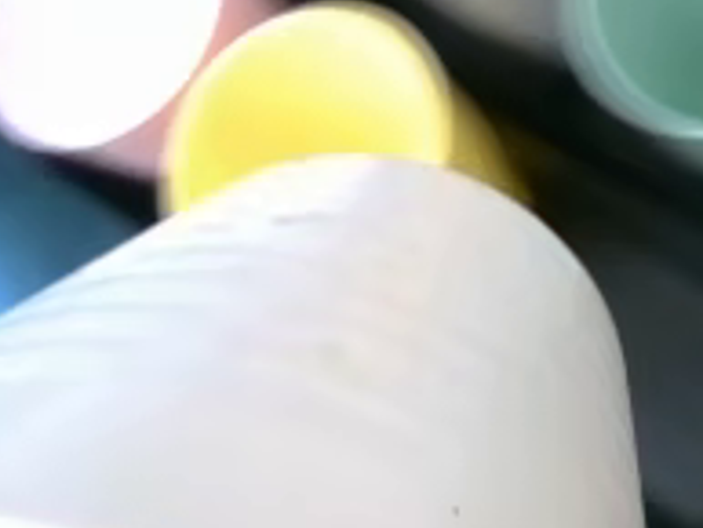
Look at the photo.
Looking through the camera, point 103,129 is about 32.8 centimetres away.
The distance from the camera to point 311,271 is 11.5 centimetres.
The depth at point 391,522 is 8.0 centimetres.
The estimated depth of point 1,435 from the camera is 8.4 centimetres.
